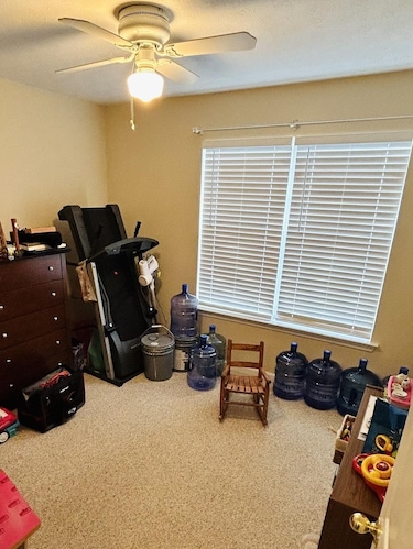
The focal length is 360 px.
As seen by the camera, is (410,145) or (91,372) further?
(91,372)

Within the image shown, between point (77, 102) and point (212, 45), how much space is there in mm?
2068

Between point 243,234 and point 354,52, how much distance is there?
138cm

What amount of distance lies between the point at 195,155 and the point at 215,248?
788mm

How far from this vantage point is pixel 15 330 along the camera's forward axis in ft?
7.97

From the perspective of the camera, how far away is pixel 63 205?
3.33m

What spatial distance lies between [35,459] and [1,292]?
111 centimetres

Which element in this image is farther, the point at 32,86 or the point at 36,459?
the point at 32,86

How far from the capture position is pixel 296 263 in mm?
3041

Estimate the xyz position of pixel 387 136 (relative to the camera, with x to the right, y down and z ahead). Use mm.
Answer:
(1140, -844, 2595)

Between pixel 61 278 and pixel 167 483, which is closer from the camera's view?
pixel 167 483

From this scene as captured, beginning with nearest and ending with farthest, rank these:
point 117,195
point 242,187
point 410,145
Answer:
1. point 410,145
2. point 242,187
3. point 117,195

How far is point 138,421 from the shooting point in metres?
2.49

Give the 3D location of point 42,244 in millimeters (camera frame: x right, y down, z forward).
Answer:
(-1263, -203, 2732)

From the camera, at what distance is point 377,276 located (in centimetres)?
275

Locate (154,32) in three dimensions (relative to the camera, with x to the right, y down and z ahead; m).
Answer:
(-0.24, -1.04, 1.77)

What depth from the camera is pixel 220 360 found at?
332 cm

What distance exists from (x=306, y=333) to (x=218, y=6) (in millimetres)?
2231

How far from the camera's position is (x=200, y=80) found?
275 cm

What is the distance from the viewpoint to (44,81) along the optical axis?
2823 mm

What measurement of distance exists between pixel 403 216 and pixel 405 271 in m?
0.37

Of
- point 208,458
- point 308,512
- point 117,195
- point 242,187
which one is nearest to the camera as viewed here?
point 308,512

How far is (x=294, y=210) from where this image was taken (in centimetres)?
299
